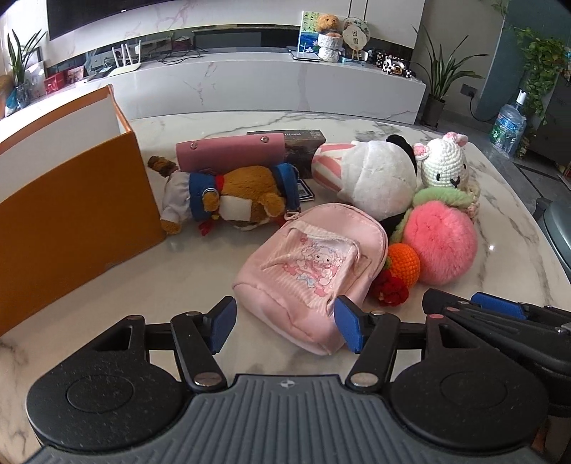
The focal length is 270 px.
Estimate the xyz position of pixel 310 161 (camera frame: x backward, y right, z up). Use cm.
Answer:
(-30.3, 2.7, 9.0)

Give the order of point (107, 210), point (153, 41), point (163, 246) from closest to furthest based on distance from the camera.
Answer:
point (107, 210) → point (163, 246) → point (153, 41)

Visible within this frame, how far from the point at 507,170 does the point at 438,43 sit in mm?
1028

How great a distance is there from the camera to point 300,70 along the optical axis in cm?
120.6

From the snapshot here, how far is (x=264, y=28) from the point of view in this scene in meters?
1.216

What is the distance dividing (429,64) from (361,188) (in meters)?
1.872

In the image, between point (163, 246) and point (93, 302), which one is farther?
point (163, 246)

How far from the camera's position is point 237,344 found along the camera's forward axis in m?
0.188

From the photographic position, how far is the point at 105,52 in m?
1.065

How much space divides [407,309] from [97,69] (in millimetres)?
1987

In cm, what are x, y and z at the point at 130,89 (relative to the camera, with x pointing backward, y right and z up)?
(-112.8, -87.5, 83.3)

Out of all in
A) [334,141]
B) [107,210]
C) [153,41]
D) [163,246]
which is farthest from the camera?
[153,41]

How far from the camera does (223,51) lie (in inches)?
50.06

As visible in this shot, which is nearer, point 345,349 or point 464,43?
point 345,349

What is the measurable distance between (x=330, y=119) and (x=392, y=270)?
1.149 feet

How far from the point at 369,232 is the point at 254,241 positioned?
0.108 meters

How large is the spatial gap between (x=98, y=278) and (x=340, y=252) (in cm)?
22.1

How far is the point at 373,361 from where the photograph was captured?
0.069 meters

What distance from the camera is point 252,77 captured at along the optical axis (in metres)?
1.215

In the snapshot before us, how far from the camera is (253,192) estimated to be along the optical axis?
0.216 meters

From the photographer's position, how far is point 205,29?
1.156 meters

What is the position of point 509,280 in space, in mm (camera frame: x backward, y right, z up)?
(-246, 281, -52)

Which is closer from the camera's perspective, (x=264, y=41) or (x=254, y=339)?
(x=254, y=339)
